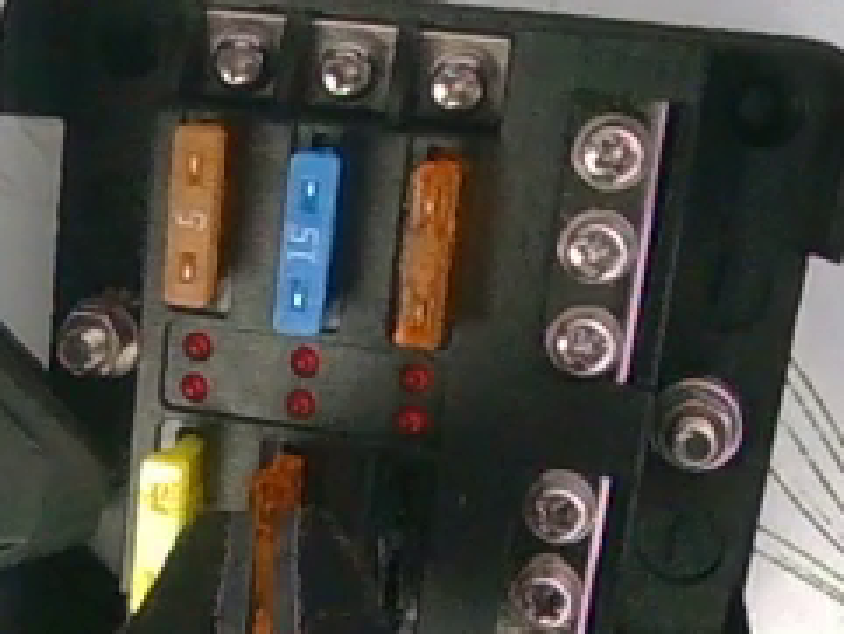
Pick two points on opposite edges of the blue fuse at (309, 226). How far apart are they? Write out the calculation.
Physical size ≈ 2.0 cm
Edges: (299, 335), (317, 147)
Size in the image = √((317 − 299)² + (335 − 147)²) = 189 px
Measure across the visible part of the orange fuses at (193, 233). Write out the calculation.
Physical size ≈ 2.0 cm
Edges: (187, 310), (203, 121)
Size in the image = √((203 − 187)² + (310 − 121)²) = 190 px
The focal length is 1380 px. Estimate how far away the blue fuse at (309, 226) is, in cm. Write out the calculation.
Distance from the camera = focal length × physical size / size in the image = 1380 × 2.0 / 189 = 14.6 cm
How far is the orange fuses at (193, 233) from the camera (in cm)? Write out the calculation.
Distance from the camera = focal length × physical size / size in the image = 1380 × 2.0 / 190 = 14.5 cm
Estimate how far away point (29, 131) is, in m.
0.182
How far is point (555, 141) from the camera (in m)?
0.141
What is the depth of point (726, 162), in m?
0.144
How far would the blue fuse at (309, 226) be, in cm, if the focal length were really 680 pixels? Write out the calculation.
Distance from the camera = focal length × physical size / size in the image = 680 × 2.0 / 189 = 7.2 cm
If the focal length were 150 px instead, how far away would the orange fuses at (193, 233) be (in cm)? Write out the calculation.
Distance from the camera = focal length × physical size / size in the image = 150 × 2.0 / 190 = 1.6 cm
